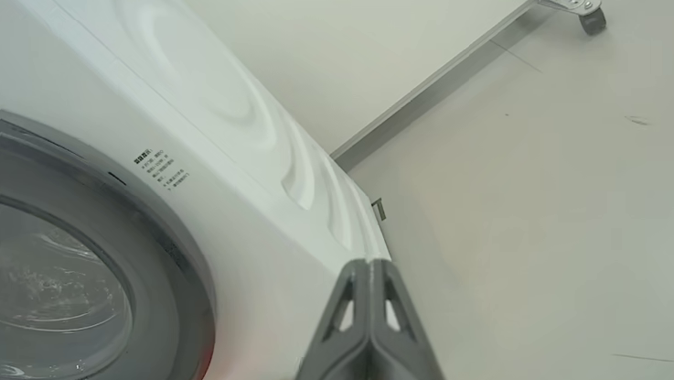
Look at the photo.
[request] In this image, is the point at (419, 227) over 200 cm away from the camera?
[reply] No
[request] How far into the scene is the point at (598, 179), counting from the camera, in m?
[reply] 0.629 m
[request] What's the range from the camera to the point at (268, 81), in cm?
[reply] 103.4 cm
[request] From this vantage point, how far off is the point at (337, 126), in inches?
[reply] 43.3 in
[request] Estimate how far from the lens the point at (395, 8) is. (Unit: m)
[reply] 0.997 m
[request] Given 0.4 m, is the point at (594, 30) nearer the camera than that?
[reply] No
